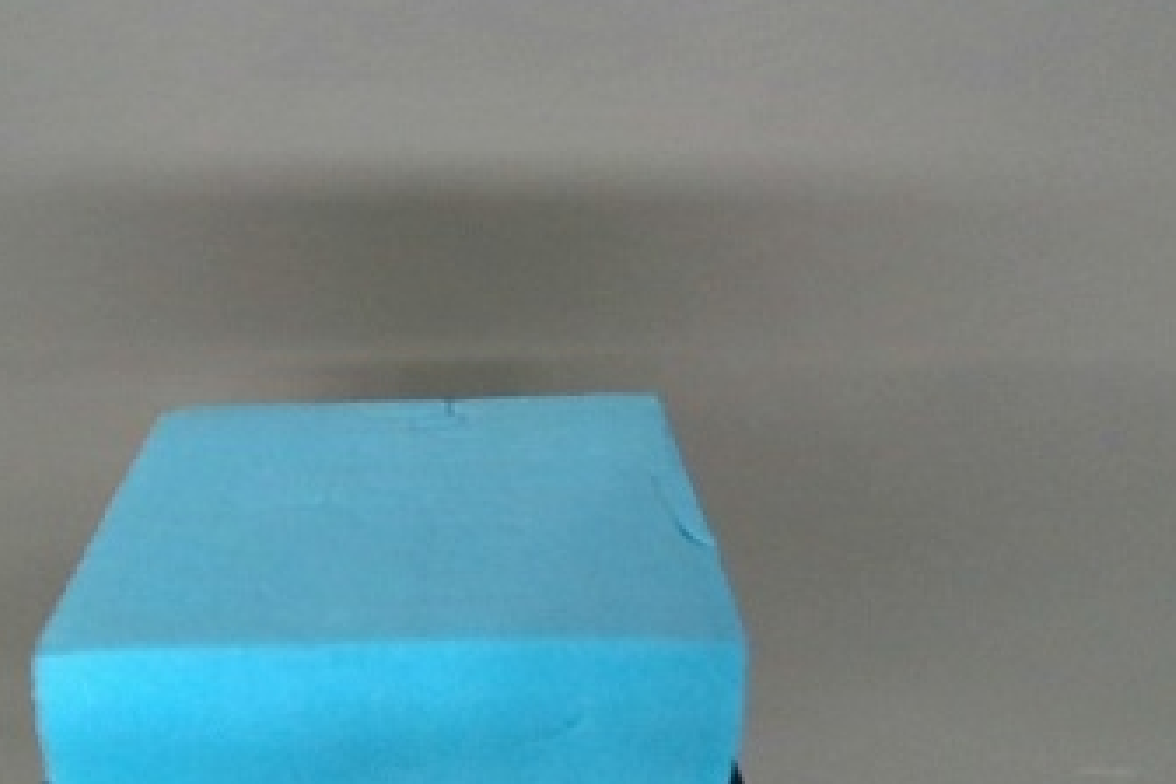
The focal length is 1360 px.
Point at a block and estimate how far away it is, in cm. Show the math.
Position in the image: (393, 670)
Edge pixels: (40, 735), (736, 735)
Apparent size = 736 - 40 = 696 px
Real size ≈ 6.3 cm
Depth = focal length × real size / apparent size = 1360 × 6.3 / 696 = 12.3 cm
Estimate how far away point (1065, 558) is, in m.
0.270
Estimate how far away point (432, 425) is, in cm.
16.9
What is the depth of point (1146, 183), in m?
0.251
